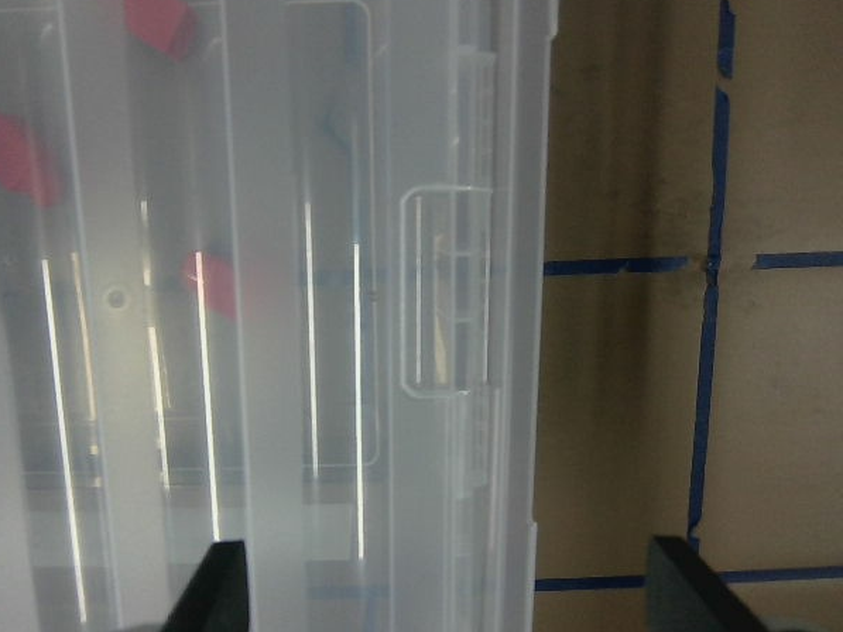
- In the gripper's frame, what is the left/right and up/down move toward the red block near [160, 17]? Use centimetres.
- left by 11 centimetres, up by 17 centimetres
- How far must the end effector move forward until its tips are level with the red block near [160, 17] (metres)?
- 0.13 metres
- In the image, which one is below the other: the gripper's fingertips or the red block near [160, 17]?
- the gripper's fingertips
